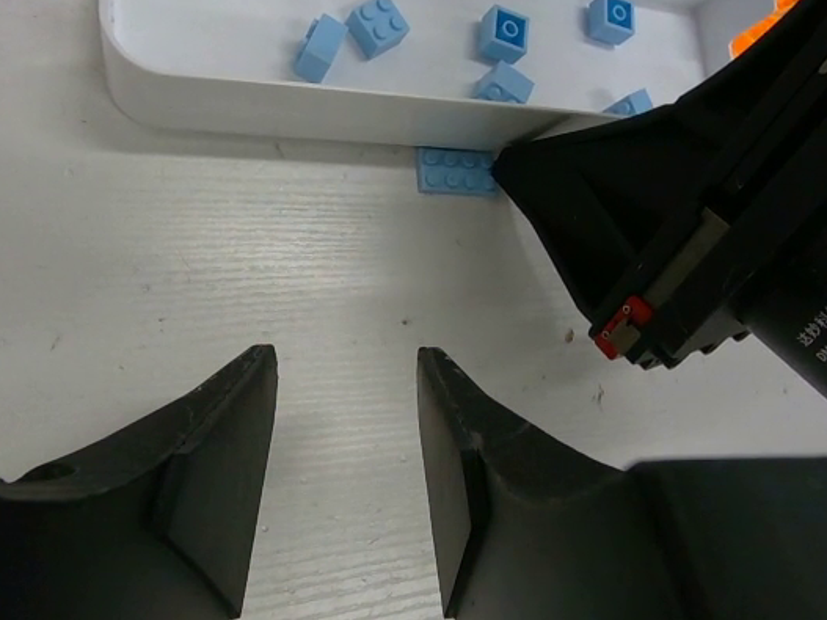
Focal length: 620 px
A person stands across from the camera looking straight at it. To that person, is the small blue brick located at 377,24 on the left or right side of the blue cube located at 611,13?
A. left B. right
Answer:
B. right
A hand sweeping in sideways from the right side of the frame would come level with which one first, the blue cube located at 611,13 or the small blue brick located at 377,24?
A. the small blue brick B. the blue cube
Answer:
B. the blue cube
